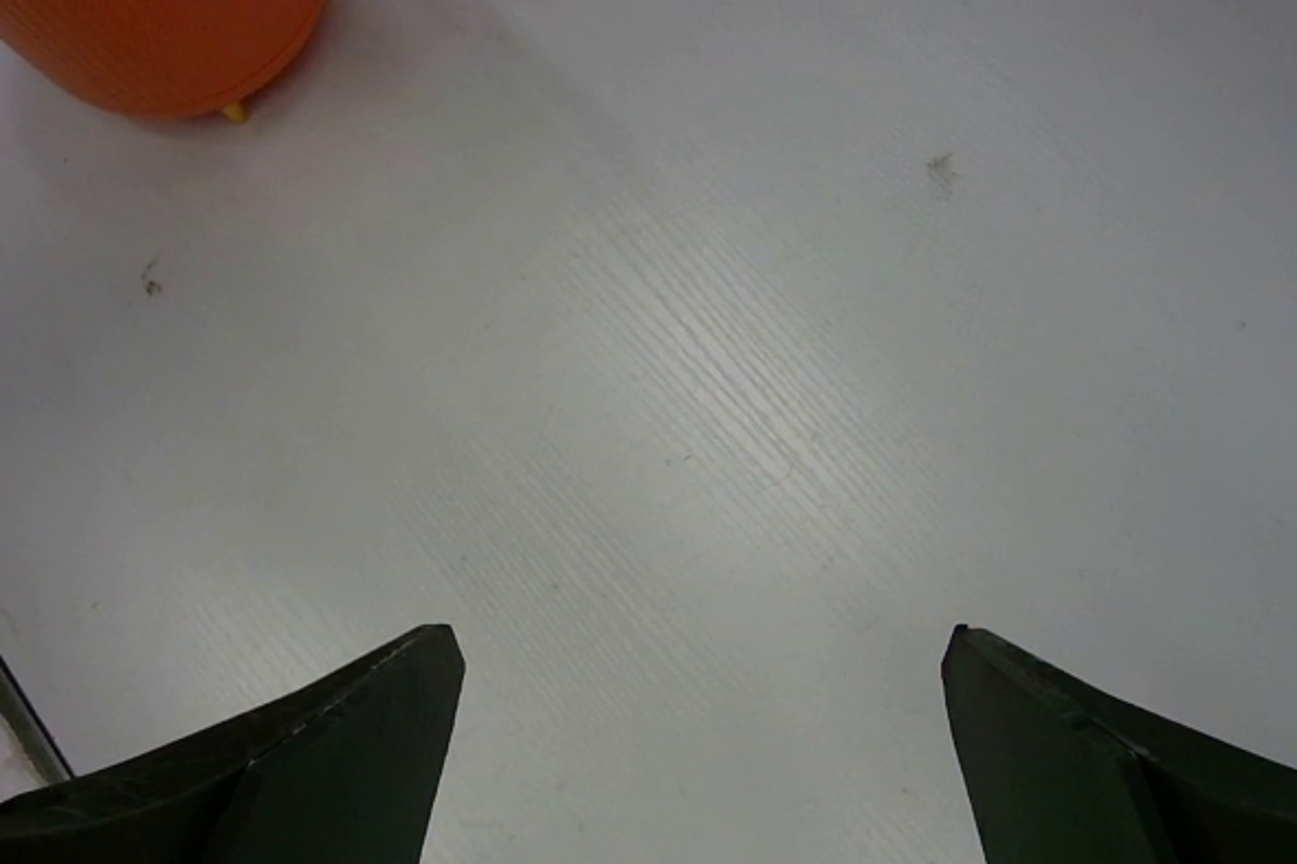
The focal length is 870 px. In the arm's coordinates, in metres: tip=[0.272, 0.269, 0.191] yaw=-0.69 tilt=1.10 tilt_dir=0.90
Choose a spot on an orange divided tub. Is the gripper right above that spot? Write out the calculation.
Orange divided tub: at (135, 56)
Spot straight below the gripper: (720, 699)
Error right in the image: about -0.235 m
Error up in the image: about 0.255 m
Image right, in the arm's axes = (cos(yaw), sin(yaw)) = (cos(-0.69), sin(-0.69)) = (0.771, -0.637)
Image up, in the arm's axes = (-sin(yaw), cos(yaw)) = (0.637, 0.771)
Move = error right * image right + error up * image up = -0.235 * (0.771, -0.637) + 0.255 * (0.637, 0.771) = (-0.019, 0.346) m
Target = tip + move = (0.272, 0.269) + (-0.019, 0.346) = (0.253, 0.615) m
Length of the move = sqrt((-0.019)^2 + 0.346^2) = 0.347 m
Lined up (within 0.02 m)? 0.347 >= 0.02, so no
